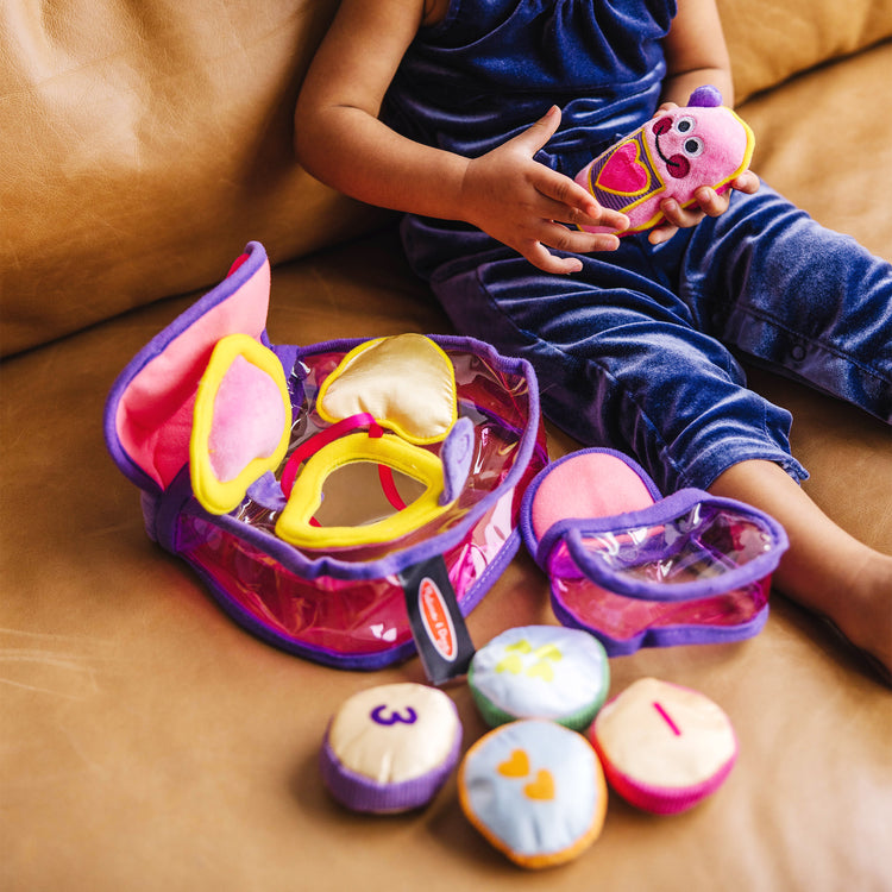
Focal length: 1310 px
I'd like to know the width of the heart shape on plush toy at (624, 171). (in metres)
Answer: Somewhere near 0.035 m.
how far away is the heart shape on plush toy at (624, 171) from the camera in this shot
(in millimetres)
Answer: Depth: 875 mm.
